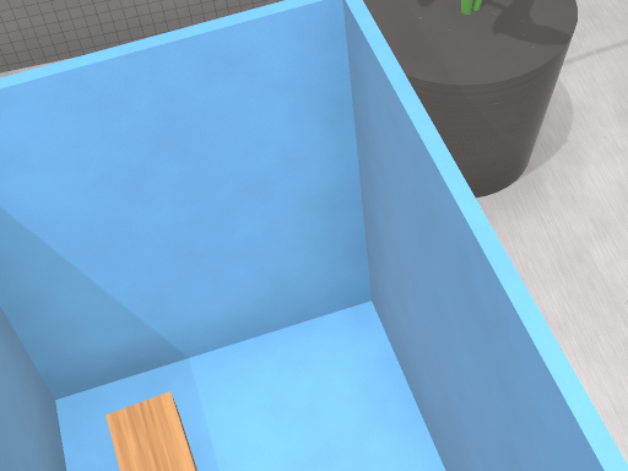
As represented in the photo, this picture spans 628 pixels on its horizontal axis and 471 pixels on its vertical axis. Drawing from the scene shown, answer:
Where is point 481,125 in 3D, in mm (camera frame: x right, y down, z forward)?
(94, -62, 566)

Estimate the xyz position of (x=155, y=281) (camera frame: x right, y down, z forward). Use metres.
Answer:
(-0.081, 0.023, 0.513)

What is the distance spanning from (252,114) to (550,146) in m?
0.273

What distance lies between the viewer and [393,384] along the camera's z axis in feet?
1.792

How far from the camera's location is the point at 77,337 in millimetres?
528

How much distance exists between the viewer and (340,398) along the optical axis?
54.4cm

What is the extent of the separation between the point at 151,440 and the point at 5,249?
0.127m

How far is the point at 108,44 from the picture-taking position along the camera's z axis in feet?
2.487

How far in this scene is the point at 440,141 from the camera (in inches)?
14.08

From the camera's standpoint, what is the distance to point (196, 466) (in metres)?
0.527

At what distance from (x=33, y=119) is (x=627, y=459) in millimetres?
333

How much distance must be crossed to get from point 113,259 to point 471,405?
191 mm

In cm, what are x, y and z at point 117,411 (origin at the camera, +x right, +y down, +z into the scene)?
(-10.4, 9.3, 53.1)

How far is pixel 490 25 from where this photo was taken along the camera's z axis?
22.20 inches

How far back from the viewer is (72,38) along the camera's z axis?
747 mm

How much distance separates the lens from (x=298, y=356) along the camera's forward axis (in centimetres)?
56.4

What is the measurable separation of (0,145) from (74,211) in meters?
0.053

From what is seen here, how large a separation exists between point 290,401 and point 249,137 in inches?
6.32
